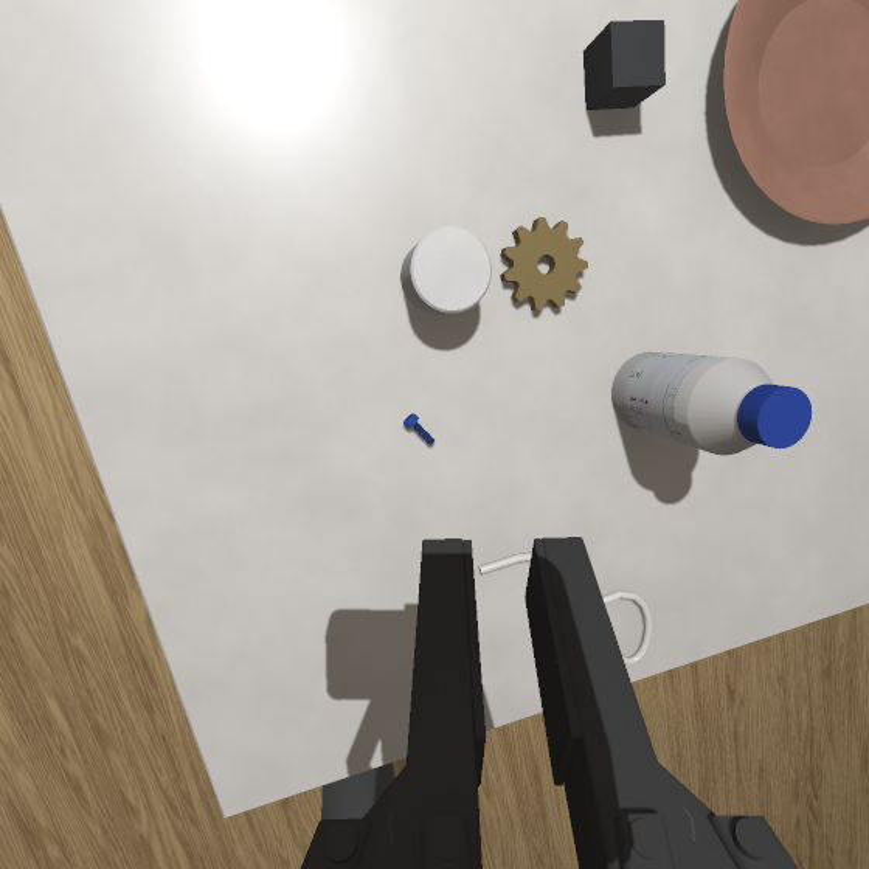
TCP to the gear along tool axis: 9.4 inches
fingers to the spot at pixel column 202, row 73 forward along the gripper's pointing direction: 10.0 inches
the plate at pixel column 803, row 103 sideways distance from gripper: 8.7 inches right
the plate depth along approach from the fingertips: 12.5 inches
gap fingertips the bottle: 7.8 inches
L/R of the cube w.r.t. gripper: right
